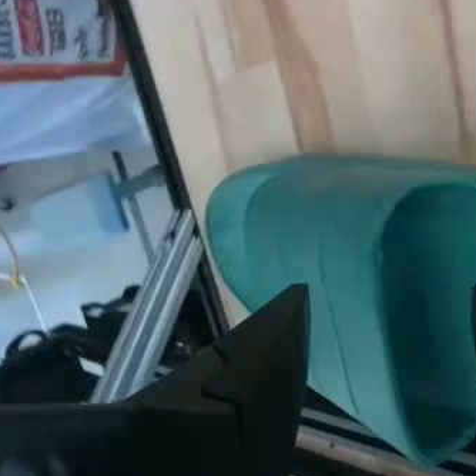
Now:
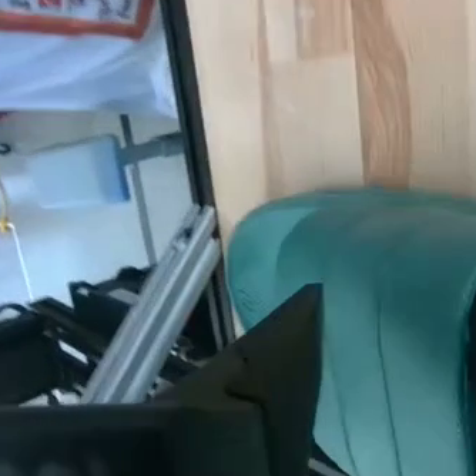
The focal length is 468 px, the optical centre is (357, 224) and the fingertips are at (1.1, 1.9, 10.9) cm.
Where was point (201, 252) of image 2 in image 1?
[186, 248]
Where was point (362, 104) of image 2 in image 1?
[289, 99]
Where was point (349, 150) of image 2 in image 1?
[285, 136]
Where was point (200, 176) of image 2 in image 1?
[176, 184]
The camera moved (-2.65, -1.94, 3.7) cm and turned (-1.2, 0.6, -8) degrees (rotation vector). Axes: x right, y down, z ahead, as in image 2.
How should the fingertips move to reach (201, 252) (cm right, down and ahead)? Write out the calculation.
Match in image 1: (186, 248)
Lens distortion: small
With the camera's turn undone = (186, 248) rotated by (1.2, -0.6, 8) degrees = (179, 214)
Shift in y = 214 − 252 = -38 px
Pixels from centre = 214 − 224 = -10 px
Depth = (focal length × move down − pixels from centre × move ahead) ÷ shift = (468 × (-1.94) − (-10) × 3.7) ÷ (-38) = (-907.92 − (-37)) ÷ (-38) = -870.92 ÷ (-38) = 22.9 cm
Right of the camera = (x − centre x) × depth ÷ focal length = (201 − 357) × 22.9 ÷ 468 = -7.6 cm
Down from the camera = (y − centre y) × depth ÷ focal length = (252 − 224) × 22.9 ÷ 468 = 1.4 cm
Offset = (right, down, depth) − fingertips = (-7.6, 1.4, 22.9) − (1.1, 1.9, 10.9) = (-8.7, -0.5, 12.0) cm
Between the fingers? no
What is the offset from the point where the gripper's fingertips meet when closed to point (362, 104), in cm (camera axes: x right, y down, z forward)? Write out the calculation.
Match in image 1: (289, 99)
Lens distortion: small
With the camera's turn undone = (289, 99) rotated by (1.2, -0.6, 8) degrees = (302, 80)
Shift in x = 302 − 362 = -60 px
Pixels from centre = 302 − 357 = -55 px
Depth = (focal length × move right − pixels from centre × move ahead) ÷ shift = (468 × (-2.65) − (-55) × 3.7) ÷ (-60) = (-1240.2 − (-203.5)) ÷ (-60) = -1036.7 ÷ (-60) = 17.3 cm
Right of the camera = (x − centre x) × depth ÷ focal length = (362 − 357) × 17.3 ÷ 468 = 0.2 cm
Down from the camera = (y − centre y) × depth ÷ focal length = (104 − 224) × 17.3 ÷ 468 = -4.4 cm
Offset = (right, down, depth) − fingertips = (0.2, -4.4, 17.3) − (1.1, 1.9, 10.9) = (-0.9, -6.3, 6.4) cm
Between the fingers? no
